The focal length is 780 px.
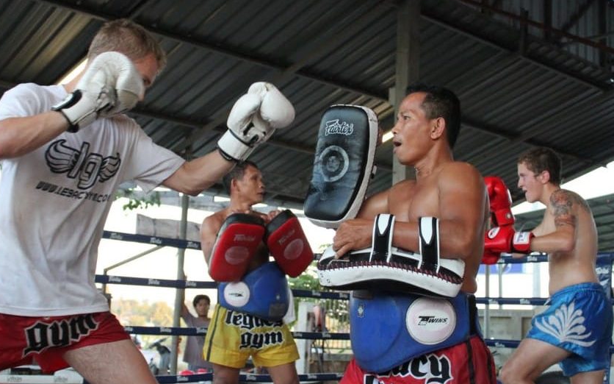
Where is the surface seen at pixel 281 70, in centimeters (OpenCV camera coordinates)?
(-31, -146, 936)

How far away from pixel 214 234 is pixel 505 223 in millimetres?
1558

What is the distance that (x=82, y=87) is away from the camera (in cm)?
206

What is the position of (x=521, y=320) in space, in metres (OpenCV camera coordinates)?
(2.72, 1.63, 9.89)

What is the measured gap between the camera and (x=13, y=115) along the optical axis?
2073 mm

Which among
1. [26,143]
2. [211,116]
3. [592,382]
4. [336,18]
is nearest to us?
[26,143]

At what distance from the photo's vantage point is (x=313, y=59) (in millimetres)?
9313

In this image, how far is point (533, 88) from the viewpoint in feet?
37.5

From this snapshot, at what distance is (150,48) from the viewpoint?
239cm

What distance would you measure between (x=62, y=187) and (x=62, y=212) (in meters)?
0.07

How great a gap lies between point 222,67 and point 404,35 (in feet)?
8.00

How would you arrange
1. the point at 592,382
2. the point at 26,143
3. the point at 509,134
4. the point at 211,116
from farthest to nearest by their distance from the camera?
1. the point at 509,134
2. the point at 211,116
3. the point at 592,382
4. the point at 26,143

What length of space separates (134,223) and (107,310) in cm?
1024

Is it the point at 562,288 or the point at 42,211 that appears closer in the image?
the point at 42,211

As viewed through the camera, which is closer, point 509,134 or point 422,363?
point 422,363

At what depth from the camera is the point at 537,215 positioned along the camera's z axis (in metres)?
16.8

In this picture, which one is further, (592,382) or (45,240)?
(592,382)

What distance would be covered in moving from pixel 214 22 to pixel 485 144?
586cm

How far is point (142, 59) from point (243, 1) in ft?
19.8

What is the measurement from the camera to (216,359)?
13.2ft

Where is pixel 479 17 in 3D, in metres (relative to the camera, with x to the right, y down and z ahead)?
(2.09, -2.11, 9.38)

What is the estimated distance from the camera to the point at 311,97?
10236 mm

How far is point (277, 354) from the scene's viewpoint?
160 inches
